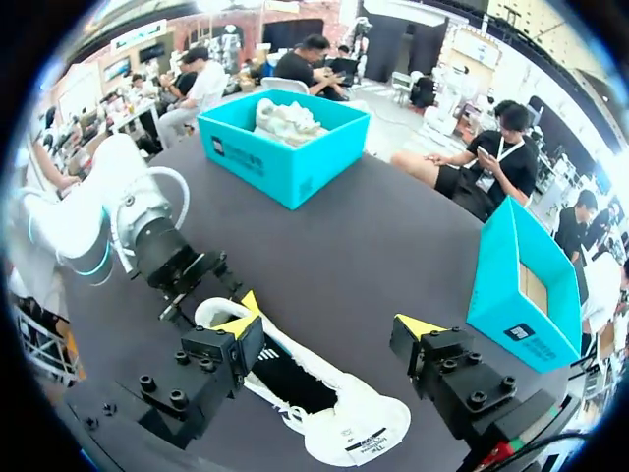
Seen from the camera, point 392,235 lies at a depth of 41.2 cm.
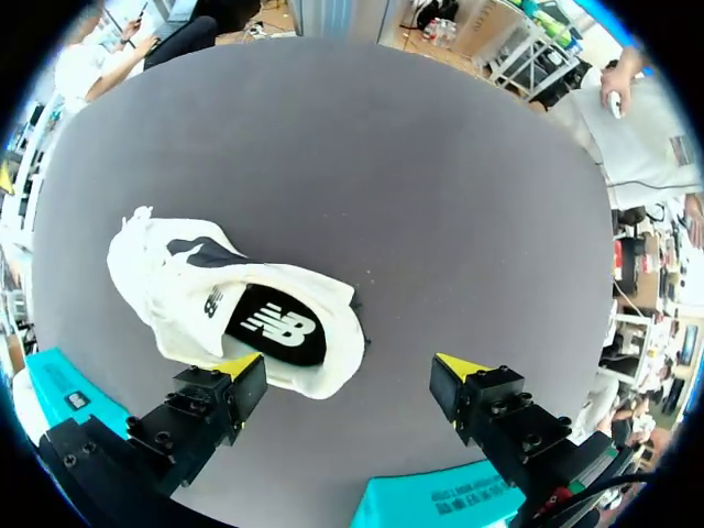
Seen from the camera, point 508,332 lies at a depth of 24.9 cm.
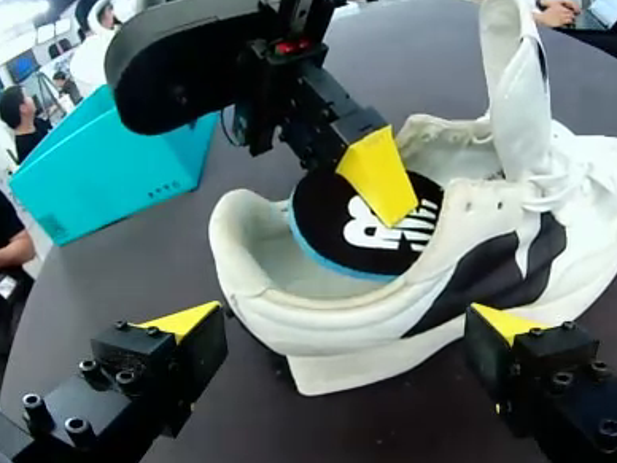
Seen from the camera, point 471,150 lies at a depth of 15.2 cm.
